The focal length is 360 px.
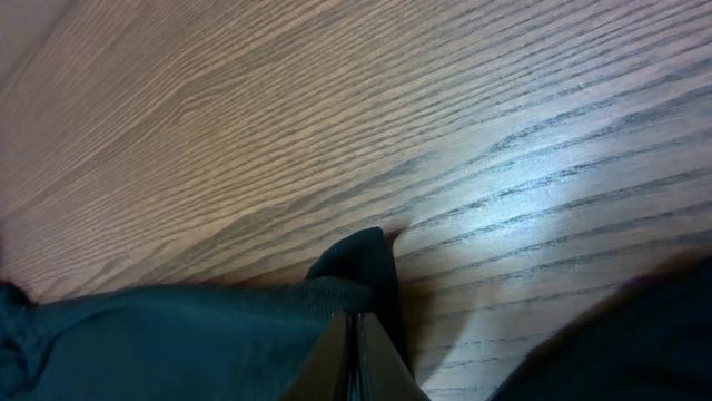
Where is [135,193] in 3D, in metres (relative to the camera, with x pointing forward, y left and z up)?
(0.280, 0.170, 0.004)

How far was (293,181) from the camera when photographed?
0.653 feet

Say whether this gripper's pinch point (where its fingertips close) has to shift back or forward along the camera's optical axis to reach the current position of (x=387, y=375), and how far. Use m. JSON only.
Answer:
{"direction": "back", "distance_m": 0.035}

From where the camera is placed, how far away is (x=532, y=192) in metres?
0.138

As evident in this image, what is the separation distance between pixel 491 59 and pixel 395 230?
3.26 inches

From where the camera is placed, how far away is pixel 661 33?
0.393ft

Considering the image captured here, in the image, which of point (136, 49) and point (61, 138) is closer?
point (136, 49)

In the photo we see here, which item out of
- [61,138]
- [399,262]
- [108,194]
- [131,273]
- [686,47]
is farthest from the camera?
[61,138]

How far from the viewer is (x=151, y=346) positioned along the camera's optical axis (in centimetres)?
26.7

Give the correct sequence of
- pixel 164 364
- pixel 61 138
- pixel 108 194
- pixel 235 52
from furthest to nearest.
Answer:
1. pixel 61 138
2. pixel 108 194
3. pixel 164 364
4. pixel 235 52

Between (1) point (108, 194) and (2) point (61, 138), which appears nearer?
(1) point (108, 194)

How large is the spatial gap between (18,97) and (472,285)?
528 millimetres

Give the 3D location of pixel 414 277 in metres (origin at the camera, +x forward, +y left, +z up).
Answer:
(0.161, -0.027, -0.035)

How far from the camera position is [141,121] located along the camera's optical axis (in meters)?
0.278

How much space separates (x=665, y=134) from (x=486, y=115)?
2.30 inches

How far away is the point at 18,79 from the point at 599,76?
21.97 inches

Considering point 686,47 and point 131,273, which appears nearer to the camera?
point 686,47

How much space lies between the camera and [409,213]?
16.3 centimetres

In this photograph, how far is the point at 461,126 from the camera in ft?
0.502

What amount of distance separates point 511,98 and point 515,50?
0.019 metres

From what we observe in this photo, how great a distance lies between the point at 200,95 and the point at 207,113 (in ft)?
0.051

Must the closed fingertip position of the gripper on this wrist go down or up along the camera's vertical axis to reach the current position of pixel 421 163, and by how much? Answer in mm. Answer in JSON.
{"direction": "up", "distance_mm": 51}

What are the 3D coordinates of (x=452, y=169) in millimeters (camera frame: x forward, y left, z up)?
(154, -42, 12)

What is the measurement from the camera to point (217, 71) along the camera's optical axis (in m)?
0.235

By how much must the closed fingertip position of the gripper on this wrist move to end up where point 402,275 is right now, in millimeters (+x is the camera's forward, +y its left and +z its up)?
(69, -23, 0)

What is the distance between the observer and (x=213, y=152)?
23.4cm

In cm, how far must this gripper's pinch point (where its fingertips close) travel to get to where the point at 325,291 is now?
8.5
